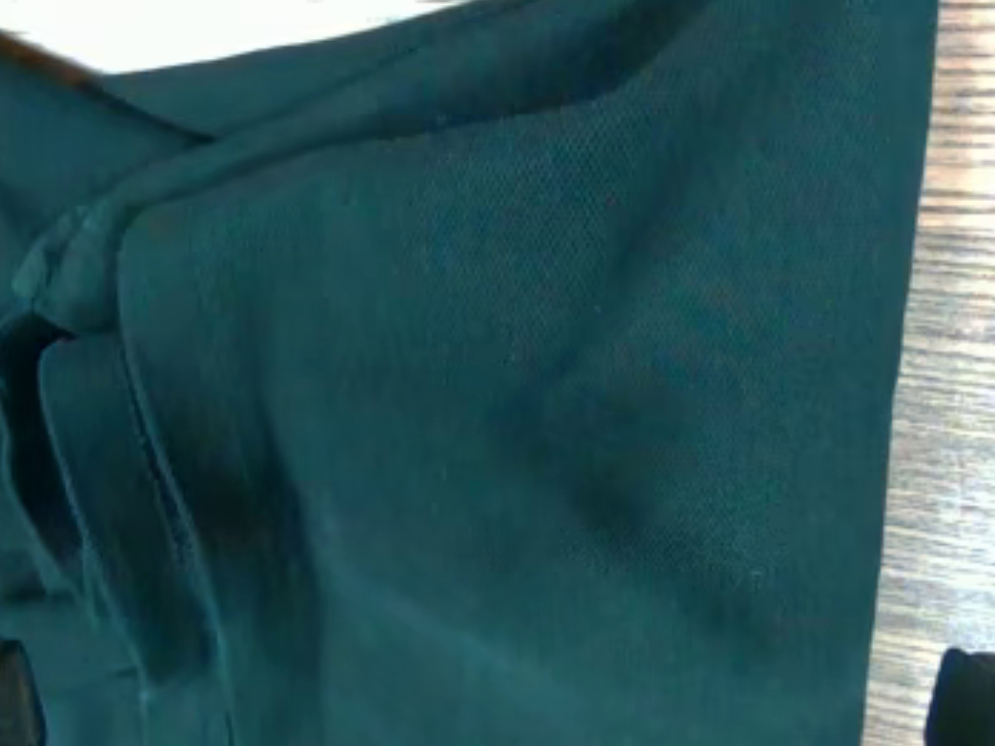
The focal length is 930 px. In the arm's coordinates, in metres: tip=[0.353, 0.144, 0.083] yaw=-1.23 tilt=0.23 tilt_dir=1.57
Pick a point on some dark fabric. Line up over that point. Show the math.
Dark fabric: at (333, 401)
Spot straight below the gripper: (606, 387)
Offset right in the picture ≈ -0.053 m
Offset up in the picture ≈ -0.007 m
Picture right, in the arm's axes = (cos(yaw), sin(yaw)) = (cos(-1.23), sin(-1.23)) = (0.334, -0.942)
Picture up, in the arm's axes = (-sin(yaw), cos(yaw)) = (0.942, 0.334)
Move = offset right * picture right + offset up * picture up = -0.053 * (0.334, -0.942) + (-0.007) * (0.942, 0.334) = (-0.024, 0.048) m
Goal = tip + move = (0.353, 0.144) + (-0.024, 0.048) = (0.329, 0.192) m
Length of the move = sqrt((-0.024)^2 + 0.048^2) = 0.054 m
Lined up before moving (within 0.02 m)? 0.054 >= 0.02, so no
